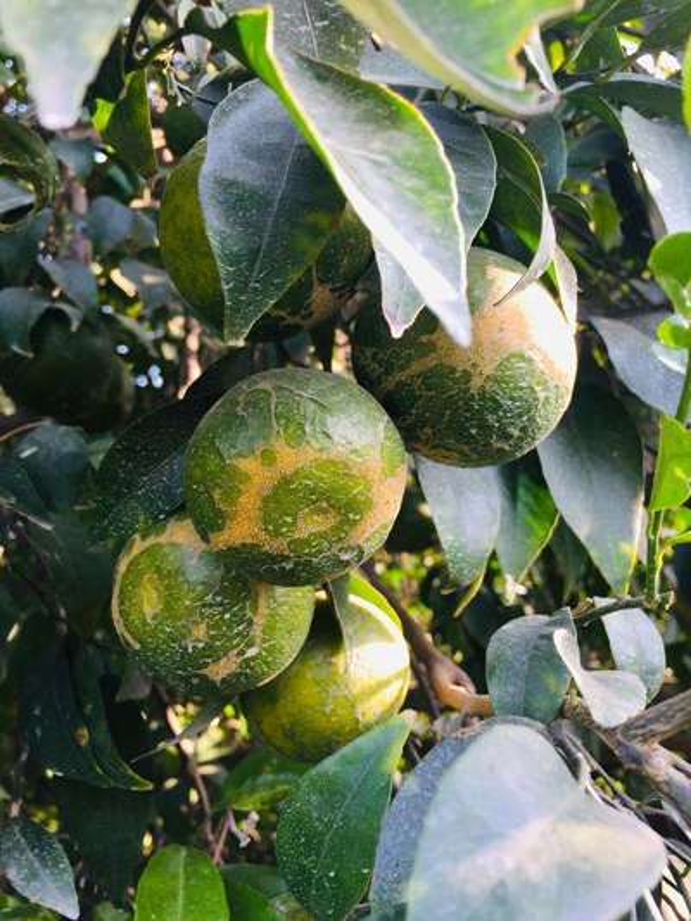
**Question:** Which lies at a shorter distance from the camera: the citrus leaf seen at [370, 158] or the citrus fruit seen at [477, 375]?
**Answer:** citrus leaf

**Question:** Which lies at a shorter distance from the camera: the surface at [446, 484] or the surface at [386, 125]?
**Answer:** surface at [386, 125]

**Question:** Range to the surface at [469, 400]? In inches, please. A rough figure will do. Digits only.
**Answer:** 23

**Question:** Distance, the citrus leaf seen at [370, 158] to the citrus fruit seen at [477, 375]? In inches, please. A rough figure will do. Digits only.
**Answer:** 6

